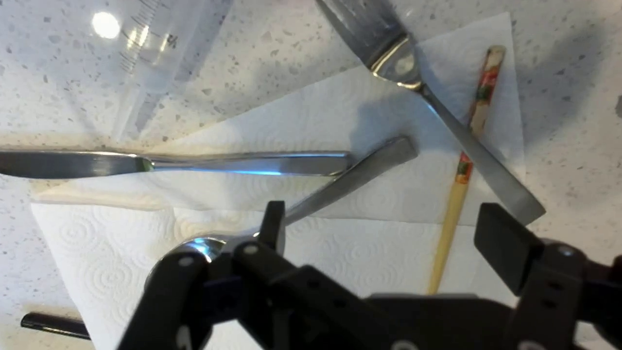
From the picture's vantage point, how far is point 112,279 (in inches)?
9.70

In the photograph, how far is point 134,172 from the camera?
0.724 feet

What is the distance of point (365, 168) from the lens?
21.8cm

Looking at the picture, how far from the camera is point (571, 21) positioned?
0.181 m

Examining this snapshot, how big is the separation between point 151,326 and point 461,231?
212 millimetres

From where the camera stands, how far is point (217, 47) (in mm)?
186

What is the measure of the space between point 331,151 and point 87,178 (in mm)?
154

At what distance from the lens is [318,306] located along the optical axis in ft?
0.272

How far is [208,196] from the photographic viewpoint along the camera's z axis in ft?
0.757

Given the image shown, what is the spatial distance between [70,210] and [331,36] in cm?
19.5

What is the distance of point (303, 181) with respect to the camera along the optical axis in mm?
225

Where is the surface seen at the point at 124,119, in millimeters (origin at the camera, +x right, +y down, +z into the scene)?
(-109, -33, 206)

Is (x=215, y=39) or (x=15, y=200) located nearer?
(x=215, y=39)

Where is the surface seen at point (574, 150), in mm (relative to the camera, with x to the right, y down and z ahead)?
(158, -16, 216)

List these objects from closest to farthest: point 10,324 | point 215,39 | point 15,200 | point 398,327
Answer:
point 398,327
point 215,39
point 15,200
point 10,324

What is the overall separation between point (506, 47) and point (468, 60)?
2.0 centimetres

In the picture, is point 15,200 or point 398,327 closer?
point 398,327

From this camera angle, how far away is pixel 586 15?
180mm

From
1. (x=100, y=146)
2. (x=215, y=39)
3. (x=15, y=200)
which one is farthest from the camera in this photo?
(x=15, y=200)

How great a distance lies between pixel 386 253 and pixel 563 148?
5.02 inches

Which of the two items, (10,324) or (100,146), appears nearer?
(100,146)

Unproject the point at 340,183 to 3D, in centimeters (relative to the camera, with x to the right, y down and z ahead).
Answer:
(1.7, 0.4, 22.4)

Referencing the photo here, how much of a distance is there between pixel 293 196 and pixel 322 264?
0.057 metres
